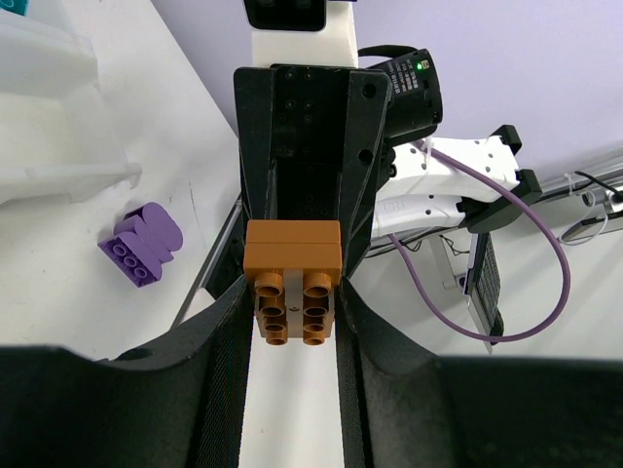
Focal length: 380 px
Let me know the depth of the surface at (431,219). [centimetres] 50.0 centimetres, roughly.
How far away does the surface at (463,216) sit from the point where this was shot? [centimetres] Somewhere near 49.6 centimetres.
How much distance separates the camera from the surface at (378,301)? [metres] Close to 1.150 metres.
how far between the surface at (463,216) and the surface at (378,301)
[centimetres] Best guess: 69.1 centimetres.
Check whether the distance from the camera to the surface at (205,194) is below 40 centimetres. Nope.
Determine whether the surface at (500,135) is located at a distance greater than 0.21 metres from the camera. Yep.
